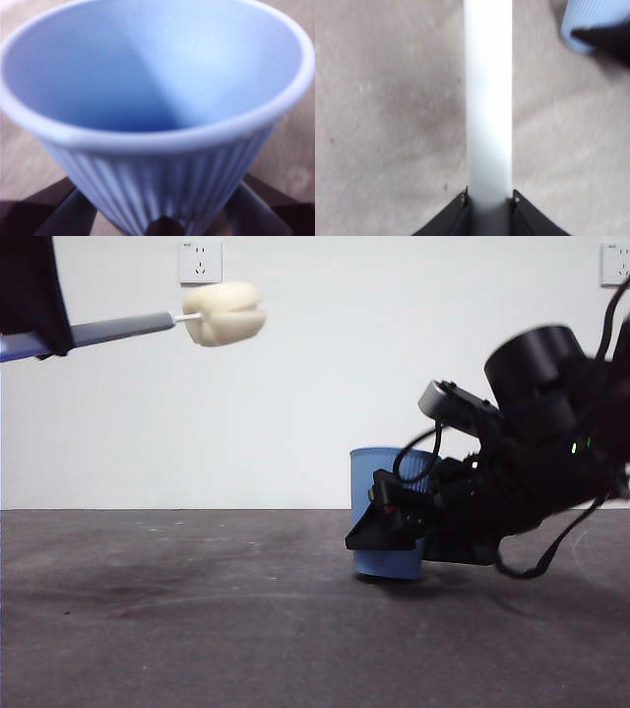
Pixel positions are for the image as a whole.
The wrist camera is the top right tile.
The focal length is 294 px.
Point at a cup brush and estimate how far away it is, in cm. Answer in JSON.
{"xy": [488, 81], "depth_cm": 11.1}
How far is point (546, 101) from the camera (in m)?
0.335
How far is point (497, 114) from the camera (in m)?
0.111
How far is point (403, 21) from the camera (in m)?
0.346
